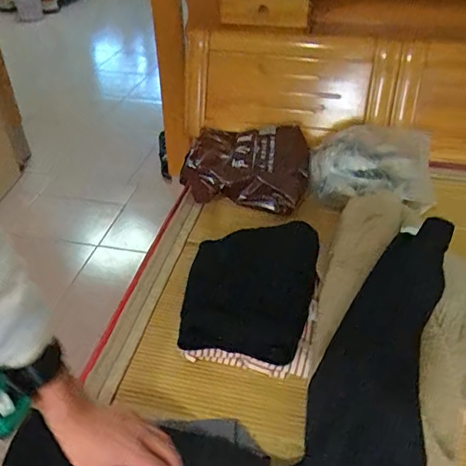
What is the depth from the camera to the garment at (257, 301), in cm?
90.3
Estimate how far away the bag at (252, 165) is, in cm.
120.1
